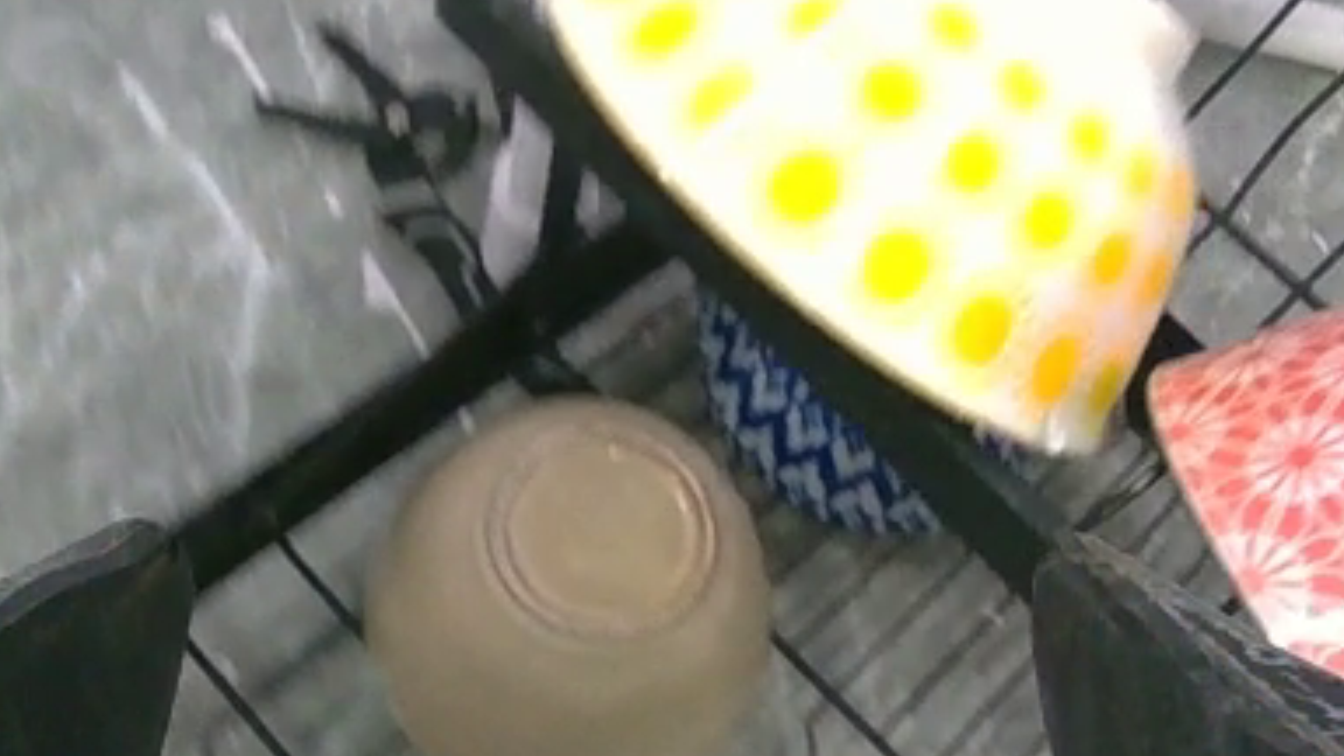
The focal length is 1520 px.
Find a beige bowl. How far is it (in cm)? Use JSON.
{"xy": [572, 593], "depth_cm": 37.1}
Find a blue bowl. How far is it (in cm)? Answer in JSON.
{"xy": [796, 446], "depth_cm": 45.3}
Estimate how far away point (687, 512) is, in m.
0.388
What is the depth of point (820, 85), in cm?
20.3
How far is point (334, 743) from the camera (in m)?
0.429
